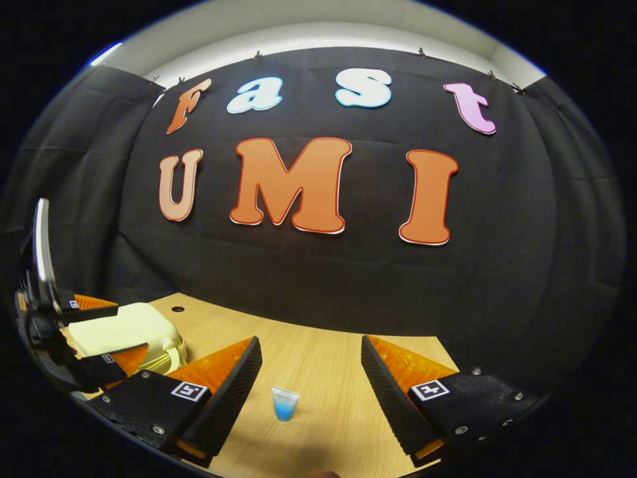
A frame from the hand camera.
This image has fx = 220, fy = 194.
measured depth of the surface at (178, 165) ... 68.5 centimeters
the surface at (457, 186) depth ... 49.2 centimeters
the surface at (152, 133) camera depth ... 71.2 centimeters
the surface at (445, 325) z distance from camera ... 56.9 centimeters
the surface at (226, 182) camera distance ... 64.1 centimeters
the surface at (223, 264) depth value ... 68.6 centimeters
